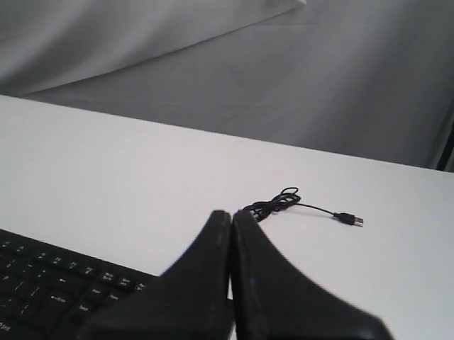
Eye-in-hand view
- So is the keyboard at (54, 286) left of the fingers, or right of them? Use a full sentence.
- With respect to the fingers, the keyboard at (54, 286) is located on the left.
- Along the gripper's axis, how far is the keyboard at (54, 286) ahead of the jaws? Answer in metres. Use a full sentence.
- The forward offset of the keyboard at (54, 286) from the gripper's fingertips along the gripper's axis is 0.177 m.
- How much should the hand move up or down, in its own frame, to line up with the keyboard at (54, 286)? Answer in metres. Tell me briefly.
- The gripper should go 0.165 m down.
